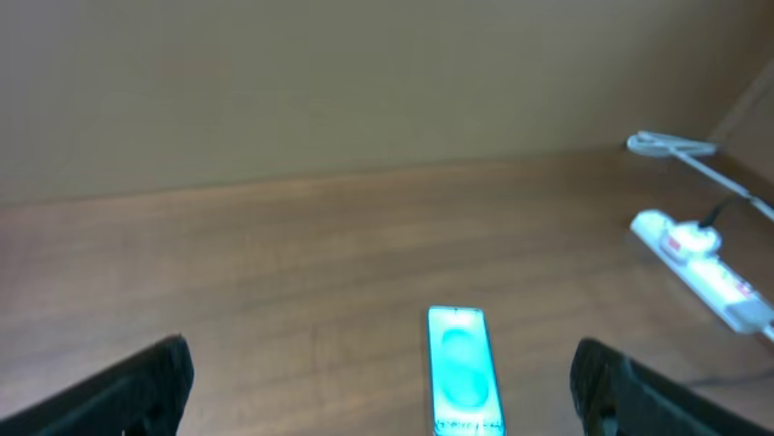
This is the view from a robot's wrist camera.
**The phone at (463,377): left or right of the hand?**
right

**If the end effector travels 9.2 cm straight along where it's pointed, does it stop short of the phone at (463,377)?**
yes

